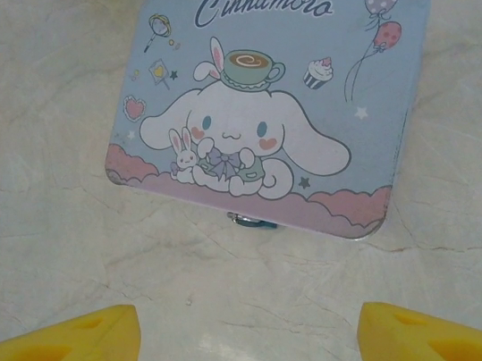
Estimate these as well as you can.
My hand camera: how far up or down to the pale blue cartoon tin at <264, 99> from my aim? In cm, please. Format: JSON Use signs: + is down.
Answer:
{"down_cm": -3.3}
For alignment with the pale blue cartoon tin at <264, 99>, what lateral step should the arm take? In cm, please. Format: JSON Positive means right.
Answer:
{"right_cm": 1.0}
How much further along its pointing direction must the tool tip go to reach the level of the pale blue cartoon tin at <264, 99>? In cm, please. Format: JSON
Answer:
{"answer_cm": 11.9}
